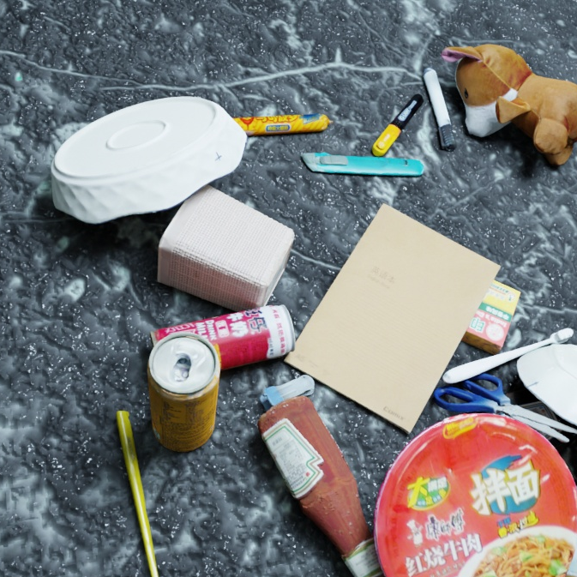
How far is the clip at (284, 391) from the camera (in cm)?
78.7
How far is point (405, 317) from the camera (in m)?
0.83
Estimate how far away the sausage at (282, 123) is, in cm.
93.9
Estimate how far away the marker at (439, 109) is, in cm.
102.1
